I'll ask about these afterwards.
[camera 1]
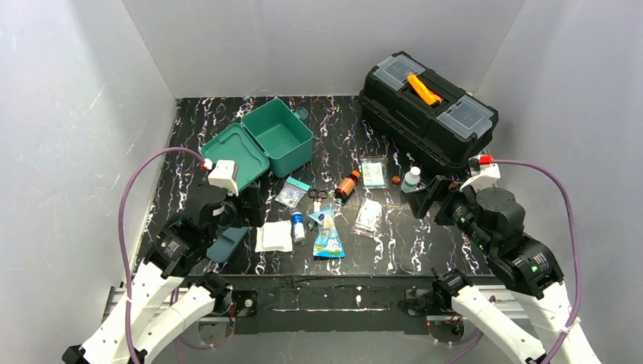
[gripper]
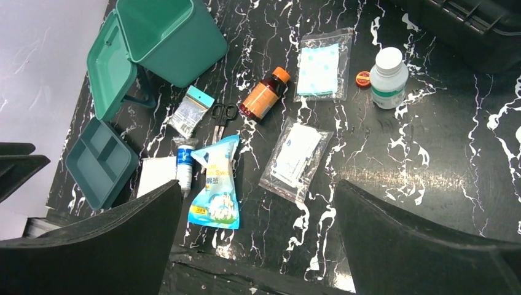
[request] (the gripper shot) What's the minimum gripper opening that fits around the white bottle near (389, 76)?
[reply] About 0.044 m
